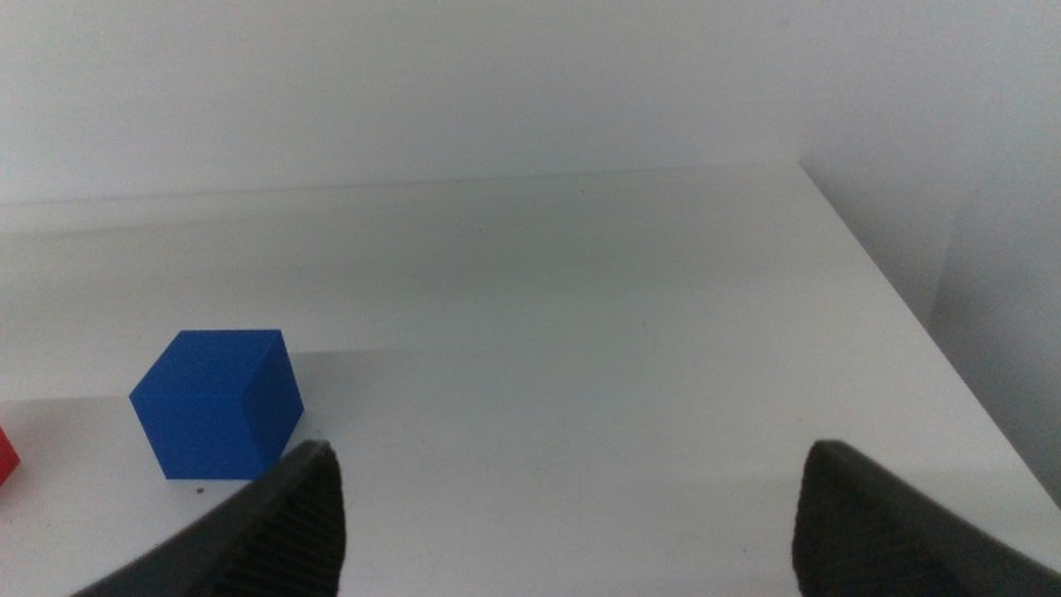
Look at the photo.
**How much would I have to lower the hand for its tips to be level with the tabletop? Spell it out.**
Fifteen centimetres

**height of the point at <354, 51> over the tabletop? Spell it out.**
Eleven centimetres

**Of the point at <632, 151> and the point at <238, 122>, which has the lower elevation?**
The point at <632, 151>

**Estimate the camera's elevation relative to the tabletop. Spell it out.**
Twenty-four centimetres

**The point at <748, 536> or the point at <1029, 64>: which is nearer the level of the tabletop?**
The point at <748, 536>

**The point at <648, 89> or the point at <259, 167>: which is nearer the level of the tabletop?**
The point at <259, 167>

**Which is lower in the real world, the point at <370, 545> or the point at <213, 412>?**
The point at <370, 545>

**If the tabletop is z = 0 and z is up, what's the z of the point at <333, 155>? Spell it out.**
Three centimetres

